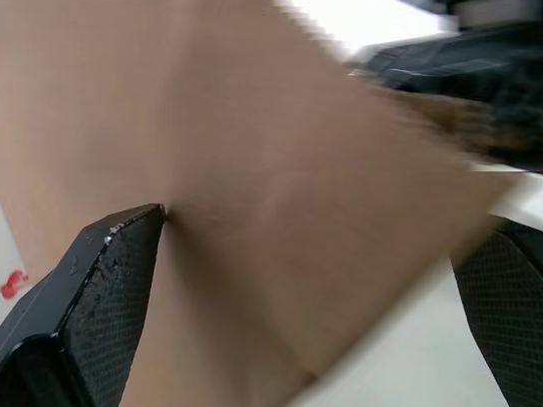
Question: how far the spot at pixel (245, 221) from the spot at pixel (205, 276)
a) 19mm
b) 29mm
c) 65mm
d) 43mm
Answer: a) 19mm

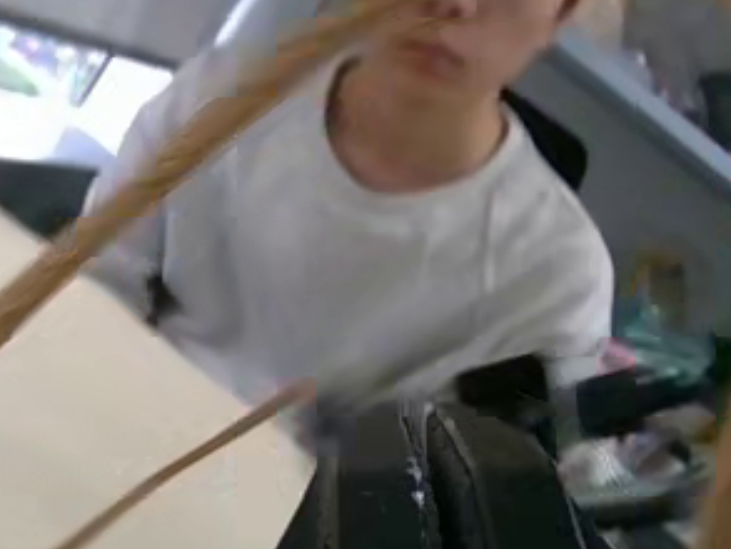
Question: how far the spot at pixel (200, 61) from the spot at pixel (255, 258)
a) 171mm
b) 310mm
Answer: a) 171mm

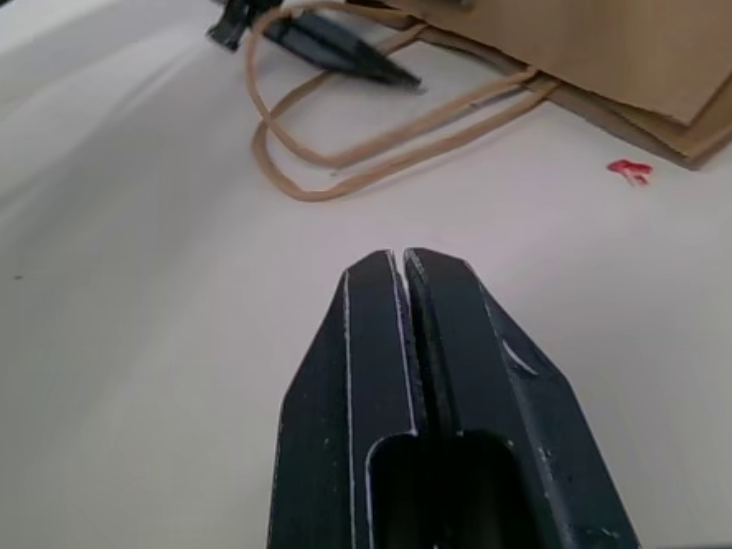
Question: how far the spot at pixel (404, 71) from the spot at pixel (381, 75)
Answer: 9mm

